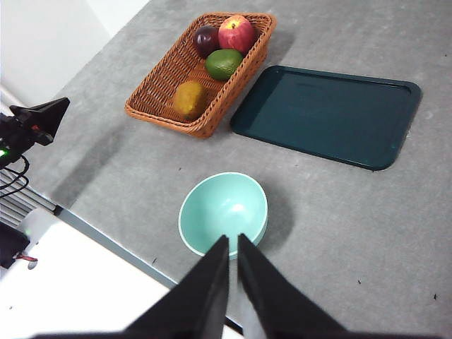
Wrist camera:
Q: In terms of depth, which comes first from the camera: the yellowish fruit or the mint-teal bowl?
A: the mint-teal bowl
Q: In the real world, how long is the flat dark tray?
A: 268 mm
Q: In the actual world, the mint-teal bowl at pixel (222,211) is how far from the yellowish fruit at pixel (189,99)?
A: 209 mm
